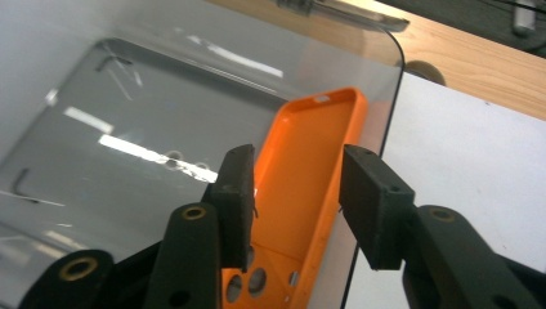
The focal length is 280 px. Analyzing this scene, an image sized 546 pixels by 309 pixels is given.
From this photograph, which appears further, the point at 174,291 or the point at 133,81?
the point at 133,81

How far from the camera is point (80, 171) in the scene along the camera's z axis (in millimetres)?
202

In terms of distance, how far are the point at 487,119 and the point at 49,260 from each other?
36.2cm

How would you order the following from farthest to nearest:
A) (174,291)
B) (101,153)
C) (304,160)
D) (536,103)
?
(536,103) → (101,153) → (304,160) → (174,291)

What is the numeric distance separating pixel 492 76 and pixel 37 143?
42.3cm

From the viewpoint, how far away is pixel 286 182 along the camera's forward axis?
0.189 meters

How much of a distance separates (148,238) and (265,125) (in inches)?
4.70

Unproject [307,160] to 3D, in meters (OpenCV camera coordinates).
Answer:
(0.023, 0.004, 0.186)

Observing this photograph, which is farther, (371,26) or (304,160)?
(304,160)

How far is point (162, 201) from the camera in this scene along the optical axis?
0.659 feet

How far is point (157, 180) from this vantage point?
0.205 m

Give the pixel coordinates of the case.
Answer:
(309, 193)

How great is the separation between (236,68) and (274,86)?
1.47 inches

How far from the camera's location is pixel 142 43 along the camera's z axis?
0.798ft

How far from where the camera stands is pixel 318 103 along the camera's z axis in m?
0.200

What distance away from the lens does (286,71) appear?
246mm

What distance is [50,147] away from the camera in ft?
0.676

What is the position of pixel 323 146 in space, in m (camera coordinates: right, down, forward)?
(0.034, -0.005, 0.183)
